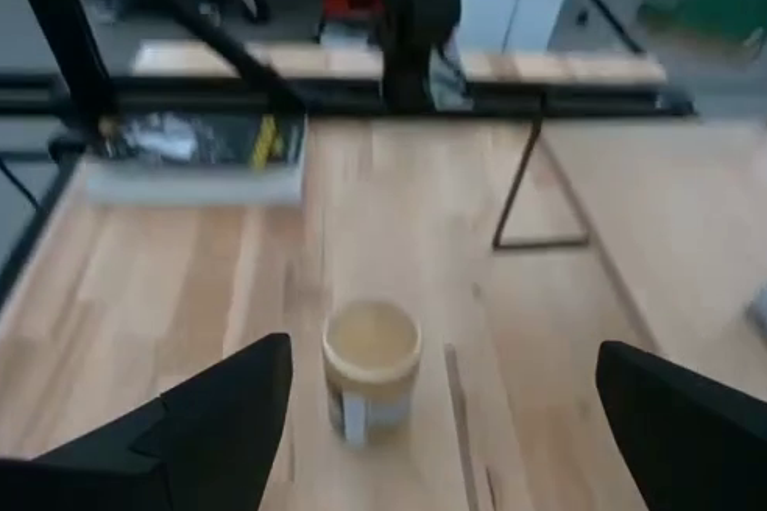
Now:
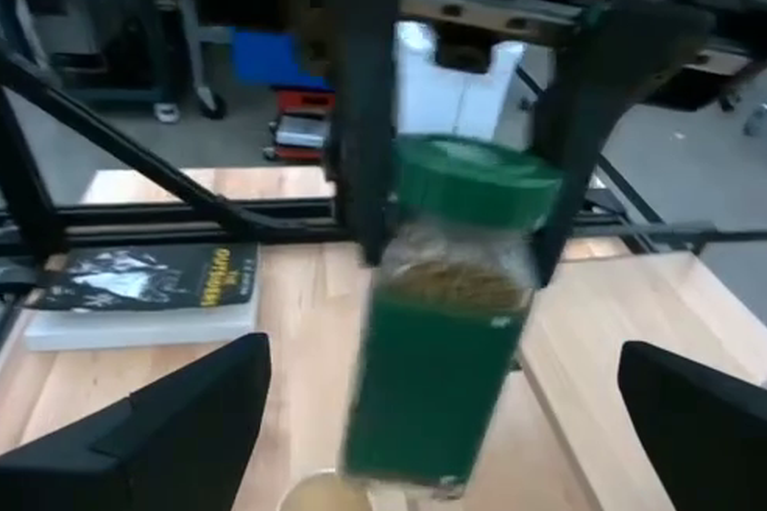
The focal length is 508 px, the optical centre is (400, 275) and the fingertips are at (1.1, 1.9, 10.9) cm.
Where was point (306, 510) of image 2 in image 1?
[351, 326]
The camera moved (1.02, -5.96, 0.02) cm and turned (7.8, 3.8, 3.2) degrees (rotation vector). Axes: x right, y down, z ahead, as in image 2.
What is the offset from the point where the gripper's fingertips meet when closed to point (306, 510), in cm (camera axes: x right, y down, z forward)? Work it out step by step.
In image 1: (351, 326)
Lens distortion: small
Corrected for the turn = (351, 326) rotated by (-7.8, -3.8, -3.2) degrees = (320, 402)
Disparity in y = 402 − 510 = -108 px
Pixels from centre = 402 − 275 = 127 px
Depth = (focal length × move down − pixels from centre × move ahead) / disparity = (508 × (-5.96) − 127 × 0.02) / (-108) = (-3027.68 − 2.54) / (-108) = -3030.22 / (-108) = 28.1 cm
Right of the camera = (x − centre x) × depth / focal length = (306 − 400) × 28.1 / 508 = -5.2 cm
Down from the camera = (y − centre y) × depth / focal length = (510 − 275) × 28.1 / 508 = 13.0 cm
From the fingertips = (right, down, depth) − fingertips = (-5.2, 13.0, 28.1) − (1.1, 1.9, 10.9) = (-6.3, 11.1, 17.2) cm
Between the fingers? no
